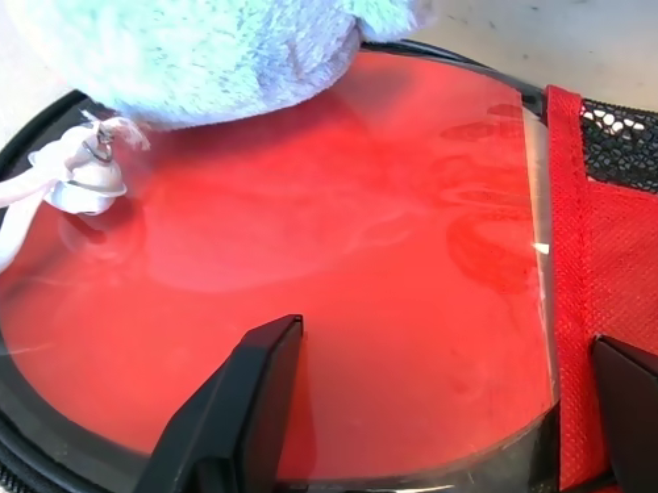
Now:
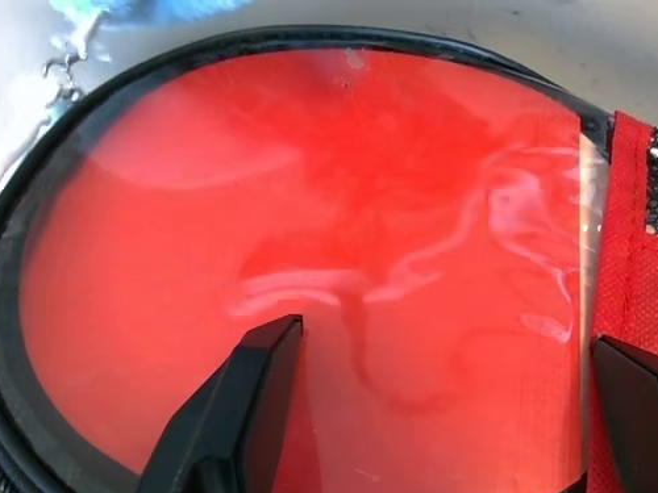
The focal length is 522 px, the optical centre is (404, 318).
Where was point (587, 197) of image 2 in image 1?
[532, 157]
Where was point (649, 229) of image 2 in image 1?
[591, 178]
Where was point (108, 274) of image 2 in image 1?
[83, 270]
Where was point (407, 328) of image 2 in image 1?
[375, 288]
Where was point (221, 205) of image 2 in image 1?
[188, 201]
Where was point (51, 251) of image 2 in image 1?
[26, 256]
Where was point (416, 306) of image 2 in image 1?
[381, 269]
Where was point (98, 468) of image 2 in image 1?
[84, 444]
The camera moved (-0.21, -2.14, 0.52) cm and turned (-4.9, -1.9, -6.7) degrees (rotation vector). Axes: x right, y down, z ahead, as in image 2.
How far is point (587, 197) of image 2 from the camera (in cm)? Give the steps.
Same point in image 1: (532, 157)
Lens distortion: small
Without the rotation = (532, 157) rotated by (4.9, 1.9, 6.7) degrees = (576, 123)
Shift in y = 123 - 197 = -74 px
Pixels from centre = 123 - 318 = -195 px
Depth = (focal length · move down - pixels from centre · move ahead) / shift = (522 · (-2.14) - (-195) · 0.52) / (-74) = (-1117.08 - (-101.4)) / (-74) = -1015.68 / (-74) = 13.7 cm
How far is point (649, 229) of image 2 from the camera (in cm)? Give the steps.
Same point in image 1: (591, 178)
Lens distortion: small
Without the rotation = (591, 178) rotated by (4.9, 1.9, 6.7) degrees = (634, 152)
Shift in y = 152 - 229 = -77 px
Pixels from centre = 152 - 318 = -166 px
Depth = (focal length · move down - pixels from centre · move ahead) / shift = (522 · (-2.14) - (-166) · 0.52) / (-77) = (-1117.08 - (-86.32)) / (-77) = -1030.76 / (-77) = 13.4 cm
